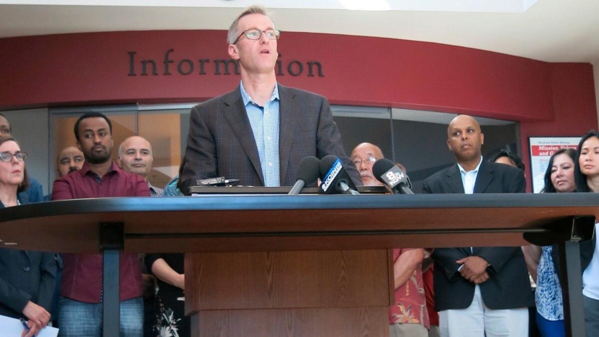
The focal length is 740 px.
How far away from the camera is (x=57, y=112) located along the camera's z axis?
7230 mm

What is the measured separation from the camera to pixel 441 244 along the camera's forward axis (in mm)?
2221

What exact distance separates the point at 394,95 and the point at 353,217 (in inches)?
241

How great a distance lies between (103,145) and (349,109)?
13.5ft

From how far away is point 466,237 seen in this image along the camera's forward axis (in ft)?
6.79

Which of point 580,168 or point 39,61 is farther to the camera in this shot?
point 39,61

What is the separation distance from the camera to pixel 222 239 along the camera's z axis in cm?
184

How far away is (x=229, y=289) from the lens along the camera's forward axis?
2031mm

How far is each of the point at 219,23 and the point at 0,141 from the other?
3.68 meters

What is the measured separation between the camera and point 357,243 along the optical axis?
201cm

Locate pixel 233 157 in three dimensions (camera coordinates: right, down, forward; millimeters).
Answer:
(-221, -37, 2502)

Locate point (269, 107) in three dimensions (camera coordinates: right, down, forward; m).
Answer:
(-0.11, -0.22, 2.63)

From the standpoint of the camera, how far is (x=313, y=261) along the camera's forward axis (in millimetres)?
2070

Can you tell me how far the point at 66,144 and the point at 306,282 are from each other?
18.6ft

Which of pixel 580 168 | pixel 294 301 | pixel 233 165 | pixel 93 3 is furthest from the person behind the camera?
pixel 93 3

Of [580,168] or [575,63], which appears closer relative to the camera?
[580,168]

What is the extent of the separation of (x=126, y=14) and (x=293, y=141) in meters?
4.67

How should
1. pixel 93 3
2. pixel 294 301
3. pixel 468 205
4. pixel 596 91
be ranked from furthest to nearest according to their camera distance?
pixel 596 91 > pixel 93 3 > pixel 294 301 > pixel 468 205

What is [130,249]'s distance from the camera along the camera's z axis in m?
2.07

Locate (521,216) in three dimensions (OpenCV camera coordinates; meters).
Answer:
(0.53, 0.12, 1.77)

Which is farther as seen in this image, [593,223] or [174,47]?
[174,47]

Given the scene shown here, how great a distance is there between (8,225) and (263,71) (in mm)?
1217

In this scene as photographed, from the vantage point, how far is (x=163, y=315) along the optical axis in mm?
3582
